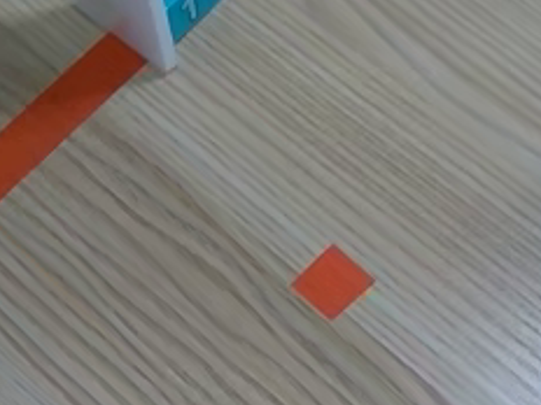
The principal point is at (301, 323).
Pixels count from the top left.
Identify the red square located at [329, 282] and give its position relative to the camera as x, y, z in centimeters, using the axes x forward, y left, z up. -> [30.0, -1.0, 1.3]
